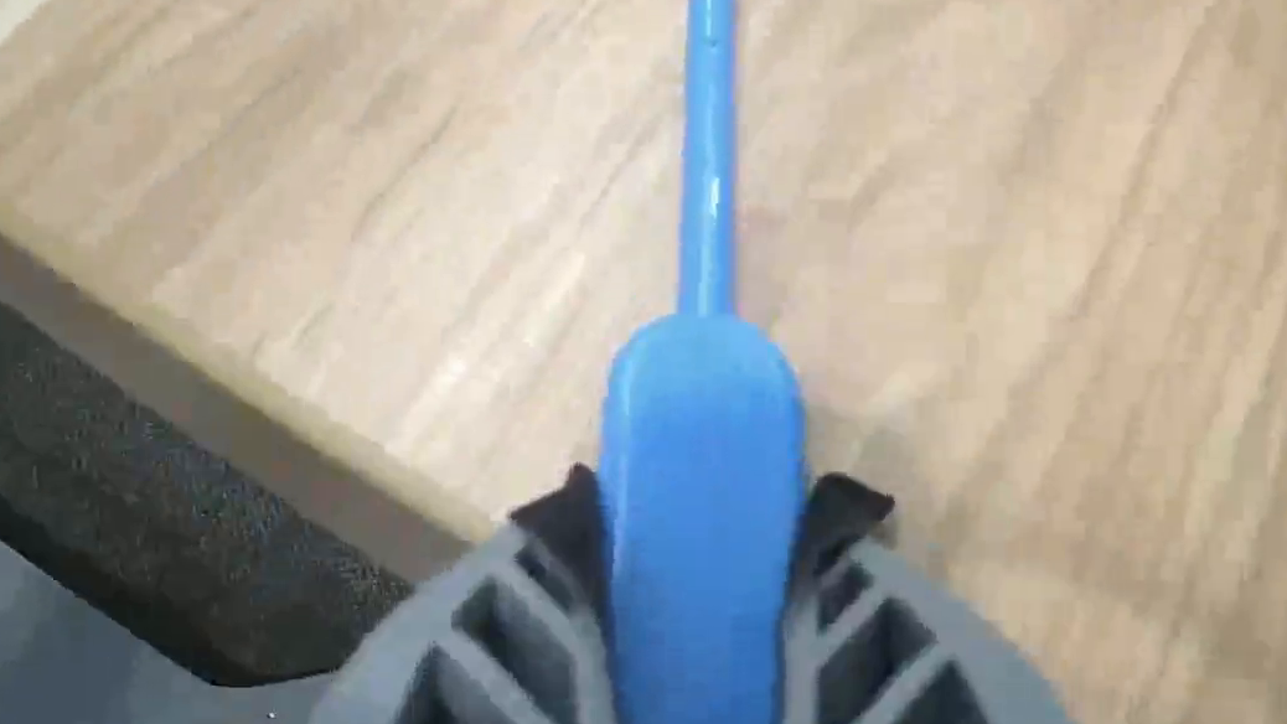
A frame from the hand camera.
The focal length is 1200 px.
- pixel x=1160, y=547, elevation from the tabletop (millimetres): 0
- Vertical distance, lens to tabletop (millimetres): 119
